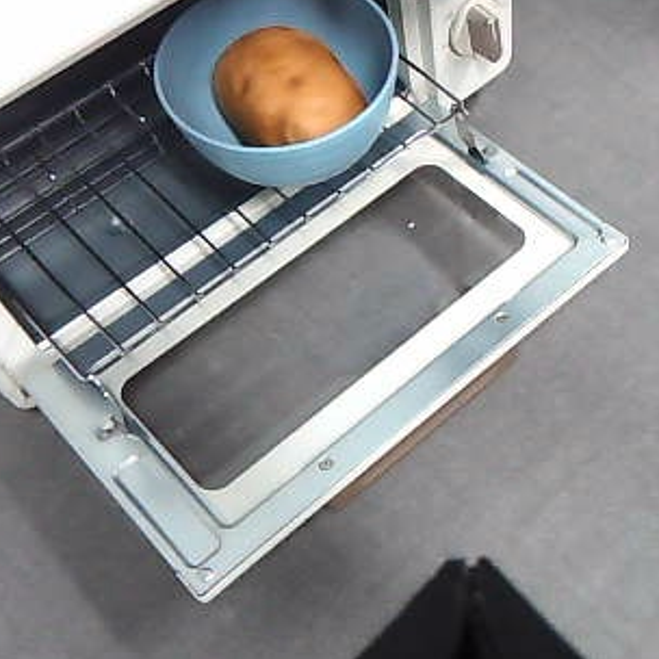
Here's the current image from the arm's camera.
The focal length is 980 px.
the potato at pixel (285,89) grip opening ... 62 millimeters.
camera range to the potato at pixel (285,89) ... 482 millimeters.
